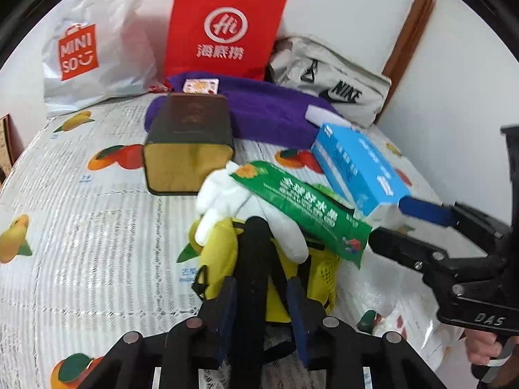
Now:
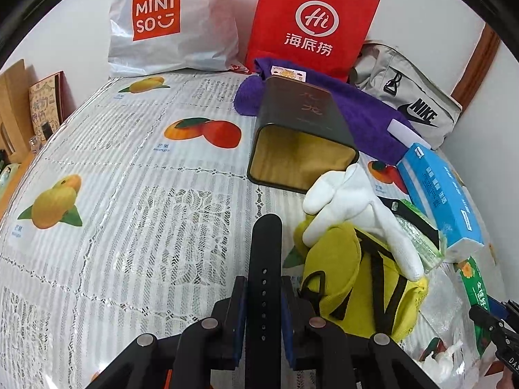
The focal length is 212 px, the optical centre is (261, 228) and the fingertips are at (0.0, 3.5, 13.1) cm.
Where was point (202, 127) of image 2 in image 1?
[116, 154]
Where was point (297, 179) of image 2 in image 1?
[194, 184]
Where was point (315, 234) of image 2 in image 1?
[204, 232]
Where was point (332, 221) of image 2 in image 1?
[217, 217]
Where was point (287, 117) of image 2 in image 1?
[167, 133]
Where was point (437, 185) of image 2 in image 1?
[348, 158]
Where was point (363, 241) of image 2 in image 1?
[246, 231]
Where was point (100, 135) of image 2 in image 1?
[40, 176]
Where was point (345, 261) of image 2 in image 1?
[222, 252]
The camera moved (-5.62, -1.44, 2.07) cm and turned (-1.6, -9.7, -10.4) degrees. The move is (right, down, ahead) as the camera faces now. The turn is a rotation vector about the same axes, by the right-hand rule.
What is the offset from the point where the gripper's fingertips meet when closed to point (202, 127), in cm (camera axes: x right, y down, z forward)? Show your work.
Same point in image 1: (116, 154)
Lens distortion: too large to triangulate
Estimated depth ≈ 20.6 cm
Right of the camera ≈ -6.5 cm
Down from the camera ≈ -11.1 cm
Offset = (right, down, depth) - fingertips = (-6.5, -11.1, 20.6) - (0.0, 3.5, 13.1) = (-6.5, -14.6, 7.5) cm
Would closing now pinch that exact spot? no
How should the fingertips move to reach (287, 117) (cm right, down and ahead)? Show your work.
Same point in image 1: (167, 133)
Lens distortion: too large to triangulate
Estimated depth ≈ 13.7 cm
Right of the camera ≈ 1.8 cm
Down from the camera ≈ -8.0 cm
Offset = (right, down, depth) - fingertips = (1.8, -8.0, 13.7) - (0.0, 3.5, 13.1) = (1.8, -11.5, 0.6) cm
Would closing now pinch that exact spot? no
